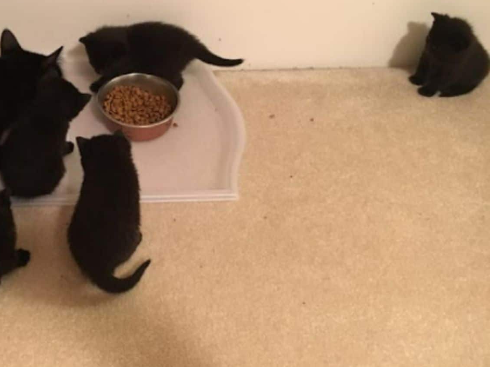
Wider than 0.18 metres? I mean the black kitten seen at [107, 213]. no
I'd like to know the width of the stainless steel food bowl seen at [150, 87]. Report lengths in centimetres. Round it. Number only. 13
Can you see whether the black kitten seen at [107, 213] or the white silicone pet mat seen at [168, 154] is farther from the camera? white silicone pet mat
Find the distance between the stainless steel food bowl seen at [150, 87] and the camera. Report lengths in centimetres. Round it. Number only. 148
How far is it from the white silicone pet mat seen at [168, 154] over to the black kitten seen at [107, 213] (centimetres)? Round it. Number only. 25
